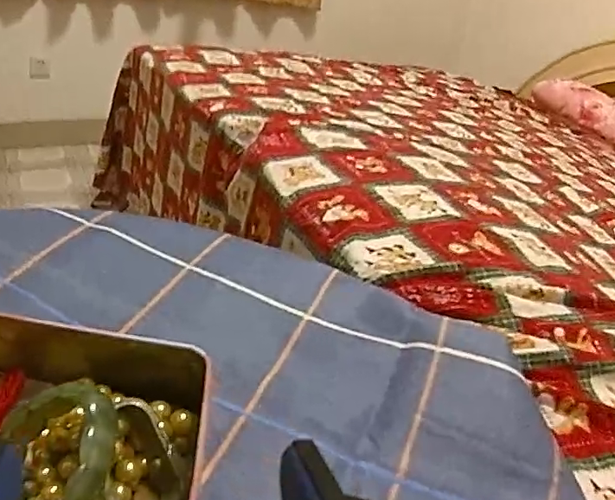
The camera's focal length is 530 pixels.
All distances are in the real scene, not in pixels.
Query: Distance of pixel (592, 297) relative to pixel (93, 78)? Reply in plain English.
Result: The 3D distance between pixel (93, 78) and pixel (592, 297) comes to 81.5 inches.
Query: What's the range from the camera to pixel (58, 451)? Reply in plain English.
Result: The photo places pixel (58, 451) at a depth of 7.7 inches.
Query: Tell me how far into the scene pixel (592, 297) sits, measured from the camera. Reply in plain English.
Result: Pixel (592, 297) is at a depth of 18.1 inches.
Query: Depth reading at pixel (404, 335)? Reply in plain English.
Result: The camera is separated from pixel (404, 335) by 13.3 inches.
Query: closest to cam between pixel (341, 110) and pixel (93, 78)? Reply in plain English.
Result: In this photo, of pixel (341, 110) and pixel (93, 78), the one closer to the camera is pixel (341, 110).
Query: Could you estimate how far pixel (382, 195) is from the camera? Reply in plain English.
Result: Measured from the camera, pixel (382, 195) is 23.0 inches away.
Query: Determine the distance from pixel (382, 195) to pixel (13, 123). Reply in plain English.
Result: Taking depth into account, pixel (382, 195) and pixel (13, 123) are 74.9 inches apart.
